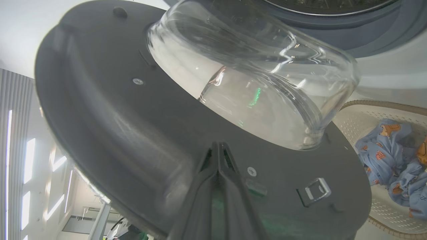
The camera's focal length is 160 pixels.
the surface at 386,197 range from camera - 36.4 centimeters
